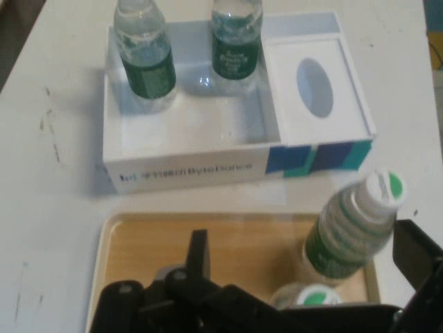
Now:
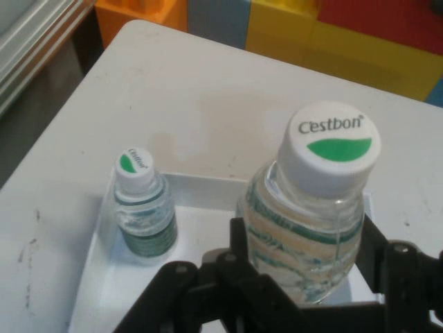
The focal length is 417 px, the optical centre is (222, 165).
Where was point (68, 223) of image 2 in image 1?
[76, 93]
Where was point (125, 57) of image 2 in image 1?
out of view
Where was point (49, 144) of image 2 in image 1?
[40, 35]
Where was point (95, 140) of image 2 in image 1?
[82, 25]
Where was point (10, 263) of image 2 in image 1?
[33, 132]
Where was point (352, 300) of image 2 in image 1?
[335, 90]
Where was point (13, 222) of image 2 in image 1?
[26, 100]
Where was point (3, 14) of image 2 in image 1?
out of view
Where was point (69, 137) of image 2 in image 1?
[57, 26]
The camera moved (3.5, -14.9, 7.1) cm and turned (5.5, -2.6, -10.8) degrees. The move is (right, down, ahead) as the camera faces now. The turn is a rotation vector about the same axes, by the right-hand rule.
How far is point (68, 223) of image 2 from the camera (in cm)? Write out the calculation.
Same point in image 1: (76, 93)
Lens distortion: small
Corrected for the turn = (76, 93) rotated by (-5.5, 2.6, 10.8) degrees = (111, 111)
Shift in y = 111 − 223 = -112 px
Pixels from centre = 111 − 165 = -54 px
Depth = (focal length × move down − pixels from centre × move ahead) / shift = (417 × (-14.9) − (-54) × 7.1) / (-112) = (-6213.3 − (-383.4)) / (-112) = -5829.9 / (-112) = 52.1 cm
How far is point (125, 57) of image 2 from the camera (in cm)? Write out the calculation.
Same point in image 1: out of view, so can't triangulate
Depth by eye ≈ 69.9 cm
